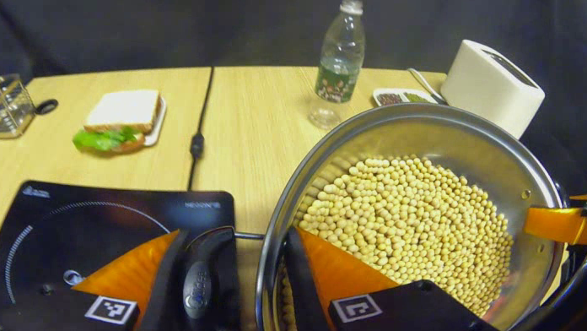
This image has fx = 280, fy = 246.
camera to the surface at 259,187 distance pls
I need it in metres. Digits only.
0.323
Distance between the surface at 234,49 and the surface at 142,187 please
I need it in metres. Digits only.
0.426
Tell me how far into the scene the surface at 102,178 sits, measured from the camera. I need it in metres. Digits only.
0.288
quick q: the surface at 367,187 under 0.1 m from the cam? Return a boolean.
False
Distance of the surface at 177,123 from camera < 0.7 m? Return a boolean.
True
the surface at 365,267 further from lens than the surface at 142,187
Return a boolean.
False
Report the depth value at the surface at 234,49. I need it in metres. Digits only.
0.550
